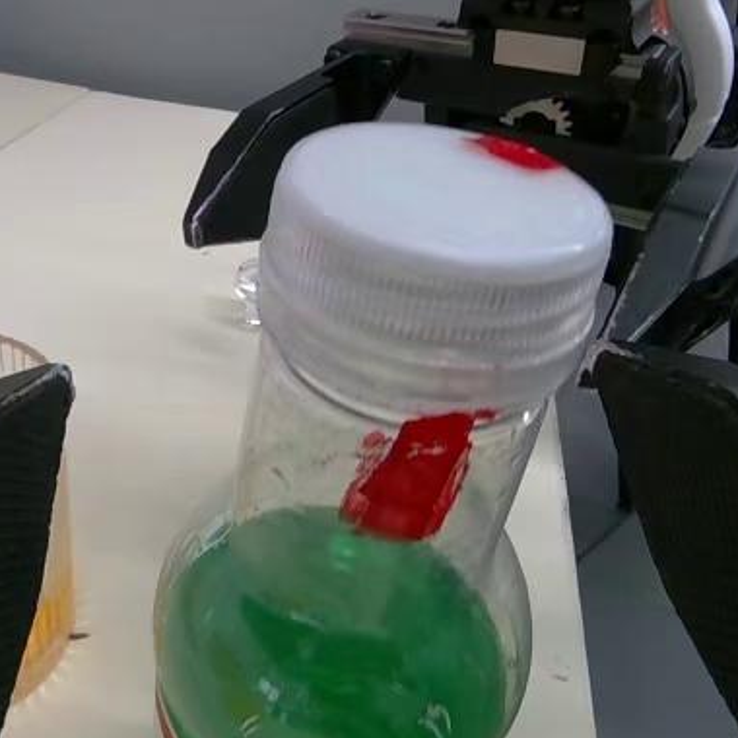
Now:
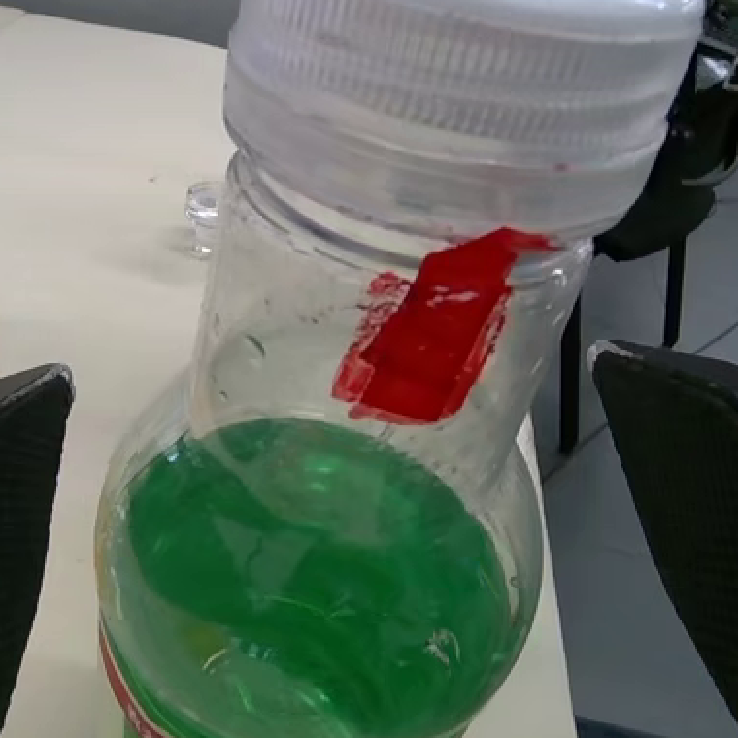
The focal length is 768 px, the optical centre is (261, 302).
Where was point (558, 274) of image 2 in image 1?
[509, 434]
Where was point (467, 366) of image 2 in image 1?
[441, 499]
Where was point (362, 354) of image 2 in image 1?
[359, 489]
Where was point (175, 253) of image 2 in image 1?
[225, 326]
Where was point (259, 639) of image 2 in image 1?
[287, 709]
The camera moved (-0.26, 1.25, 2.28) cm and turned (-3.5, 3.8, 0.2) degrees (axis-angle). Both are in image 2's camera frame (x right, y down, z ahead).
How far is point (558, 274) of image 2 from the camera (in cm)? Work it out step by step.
Same point in image 1: (509, 434)
Lens distortion: small
Corrected for the turn = (509, 434) rotated by (3.5, -3.8, -0.2) degrees = (452, 383)
Disparity in y = 383 - 274 = 109 px
Pixels from centre = 383 - 302 = 81 px
Depth = (focal length * move down - pixels from centre * move ahead) / disparity = (768 * 1.25 - 81 * 2.28) / 109 = (960 - 184.68) / 109 = 775.32 / 109 = 7.1 cm
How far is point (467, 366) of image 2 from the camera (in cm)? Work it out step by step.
Same point in image 1: (441, 499)
Lens distortion: small
Corrected for the turn = (441, 499) rotated by (3.5, -3.8, -0.2) degrees = (387, 447)
Disparity in y = 447 - 366 = 81 px
Pixels from centre = 447 - 302 = 145 px
Depth = (focal length * move down - pixels from centre * move ahead) / disparity = (768 * 1.25 - 145 * 2.28) / 81 = (960 - 330.6) / 81 = 629.4 / 81 = 7.8 cm
